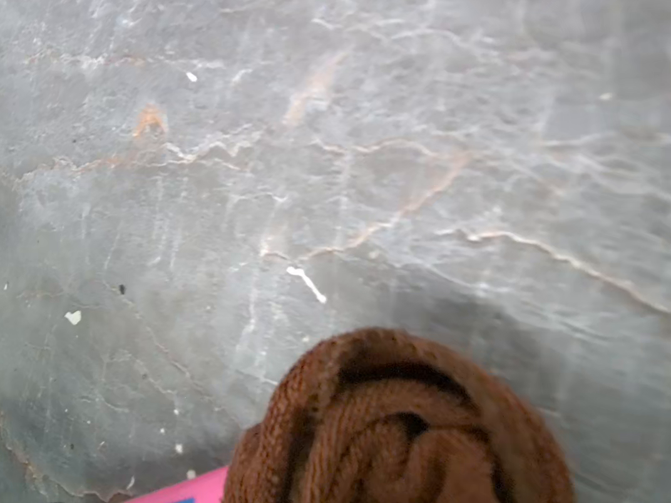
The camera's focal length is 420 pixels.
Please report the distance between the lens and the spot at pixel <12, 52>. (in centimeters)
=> 23.9
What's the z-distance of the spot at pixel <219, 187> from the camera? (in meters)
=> 0.143
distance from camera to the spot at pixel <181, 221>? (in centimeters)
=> 14.9
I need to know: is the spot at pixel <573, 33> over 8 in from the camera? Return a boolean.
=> false
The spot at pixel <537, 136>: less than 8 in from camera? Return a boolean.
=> true
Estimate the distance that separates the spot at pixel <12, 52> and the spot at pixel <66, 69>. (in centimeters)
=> 6.6
